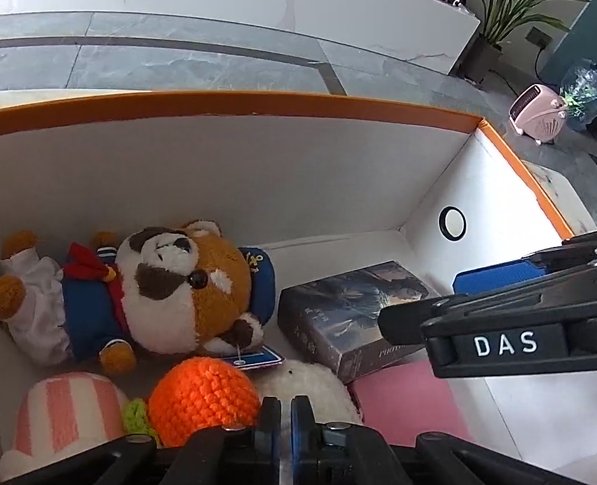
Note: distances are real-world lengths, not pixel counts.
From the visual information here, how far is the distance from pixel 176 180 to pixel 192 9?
1388 millimetres

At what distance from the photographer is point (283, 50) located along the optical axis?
1357 mm

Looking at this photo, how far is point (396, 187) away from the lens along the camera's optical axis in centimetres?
27.1

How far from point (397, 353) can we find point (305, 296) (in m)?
0.058

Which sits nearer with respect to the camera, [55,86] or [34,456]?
[34,456]

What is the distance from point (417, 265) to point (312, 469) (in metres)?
0.234

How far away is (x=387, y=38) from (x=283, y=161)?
157.0cm

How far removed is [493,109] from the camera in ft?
5.568

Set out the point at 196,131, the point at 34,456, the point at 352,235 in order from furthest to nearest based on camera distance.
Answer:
the point at 352,235 → the point at 196,131 → the point at 34,456

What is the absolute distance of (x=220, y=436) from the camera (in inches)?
3.61

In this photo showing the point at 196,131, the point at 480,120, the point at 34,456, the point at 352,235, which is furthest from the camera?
the point at 352,235

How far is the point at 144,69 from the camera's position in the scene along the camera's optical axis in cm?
106.2

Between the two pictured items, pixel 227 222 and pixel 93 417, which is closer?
pixel 93 417

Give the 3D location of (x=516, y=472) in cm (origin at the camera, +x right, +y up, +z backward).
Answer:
(4.2, -4.2, -6.8)

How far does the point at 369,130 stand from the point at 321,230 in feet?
0.257

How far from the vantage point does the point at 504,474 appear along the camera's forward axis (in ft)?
0.226

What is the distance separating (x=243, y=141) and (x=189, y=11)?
138.6 cm

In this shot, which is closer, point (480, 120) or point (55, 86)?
point (480, 120)

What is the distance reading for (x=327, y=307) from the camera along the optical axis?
218 millimetres

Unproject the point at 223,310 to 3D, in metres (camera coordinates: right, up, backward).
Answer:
(-0.030, -0.027, -0.174)

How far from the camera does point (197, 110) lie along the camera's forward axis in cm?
16.9

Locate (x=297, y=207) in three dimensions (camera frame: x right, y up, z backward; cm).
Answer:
(0.0, 2.0, -24.8)

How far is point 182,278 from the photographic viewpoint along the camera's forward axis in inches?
6.57
